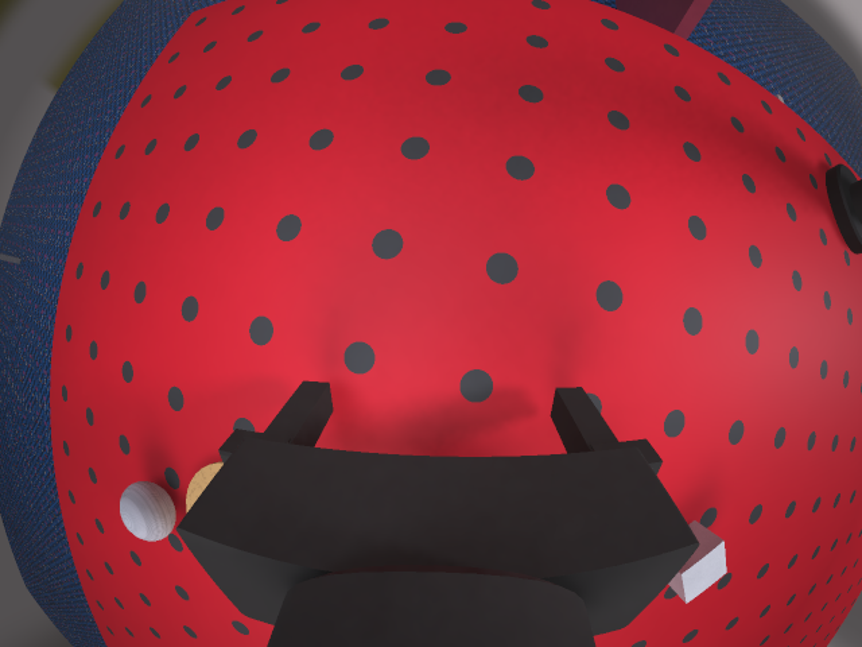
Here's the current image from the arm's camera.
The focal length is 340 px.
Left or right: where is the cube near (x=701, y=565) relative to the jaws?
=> Right.
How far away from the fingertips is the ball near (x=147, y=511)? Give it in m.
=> 0.187 meters.
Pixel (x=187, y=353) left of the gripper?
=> Yes.
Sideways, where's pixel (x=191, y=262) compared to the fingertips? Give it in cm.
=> Left: 15.1 centimeters.
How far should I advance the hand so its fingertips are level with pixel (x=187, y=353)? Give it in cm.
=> 2.0 centimeters.
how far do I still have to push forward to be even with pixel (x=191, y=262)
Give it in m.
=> 0.042 meters.
